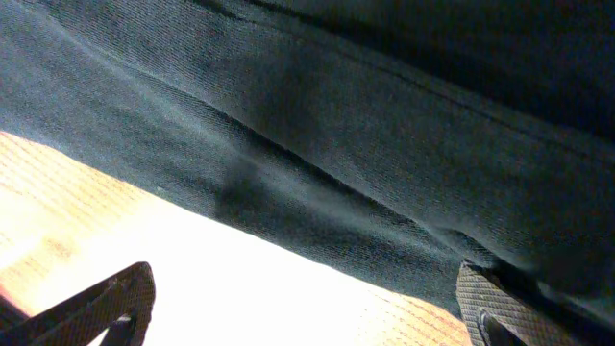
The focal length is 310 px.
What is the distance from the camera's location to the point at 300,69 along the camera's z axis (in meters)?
0.089

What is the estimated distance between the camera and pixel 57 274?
22.1cm

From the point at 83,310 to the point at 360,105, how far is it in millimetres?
82

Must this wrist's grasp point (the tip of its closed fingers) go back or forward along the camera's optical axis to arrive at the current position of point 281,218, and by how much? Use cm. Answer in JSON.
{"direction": "forward", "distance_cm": 2.5}

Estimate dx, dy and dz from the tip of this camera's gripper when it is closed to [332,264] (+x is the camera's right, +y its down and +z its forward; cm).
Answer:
(1.1, 0.1, 2.4)

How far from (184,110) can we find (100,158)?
59mm

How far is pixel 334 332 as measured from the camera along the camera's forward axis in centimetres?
13.4

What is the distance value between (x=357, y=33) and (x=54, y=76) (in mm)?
130

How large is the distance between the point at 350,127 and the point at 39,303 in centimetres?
31.8

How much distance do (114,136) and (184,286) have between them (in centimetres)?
8.3

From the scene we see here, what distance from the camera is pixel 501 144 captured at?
0.257 ft

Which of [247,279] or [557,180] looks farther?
[247,279]

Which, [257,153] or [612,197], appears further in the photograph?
[257,153]

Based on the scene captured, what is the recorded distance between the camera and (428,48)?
0.078 meters

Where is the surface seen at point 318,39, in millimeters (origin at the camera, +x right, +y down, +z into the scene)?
(4, -36, 85)

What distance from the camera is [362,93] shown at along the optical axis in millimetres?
86

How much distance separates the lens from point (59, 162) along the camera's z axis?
0.513ft

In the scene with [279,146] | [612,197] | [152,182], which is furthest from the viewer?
[152,182]

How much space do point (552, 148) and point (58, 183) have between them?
21.2 cm

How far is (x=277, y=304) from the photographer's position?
0.141 m

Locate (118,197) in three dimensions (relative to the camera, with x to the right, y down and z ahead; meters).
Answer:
(-0.090, 0.012, 0.150)

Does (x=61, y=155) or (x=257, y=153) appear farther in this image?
(x=61, y=155)

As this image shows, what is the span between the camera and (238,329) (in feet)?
0.528

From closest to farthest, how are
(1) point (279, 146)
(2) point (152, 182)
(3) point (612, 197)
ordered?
(3) point (612, 197), (1) point (279, 146), (2) point (152, 182)

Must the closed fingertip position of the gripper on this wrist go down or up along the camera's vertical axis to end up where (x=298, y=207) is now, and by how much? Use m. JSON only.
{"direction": "up", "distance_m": 0.022}

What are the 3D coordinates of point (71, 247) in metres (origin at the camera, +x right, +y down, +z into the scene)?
(-0.146, 0.047, 0.193)

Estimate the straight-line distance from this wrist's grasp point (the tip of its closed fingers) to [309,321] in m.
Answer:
0.053
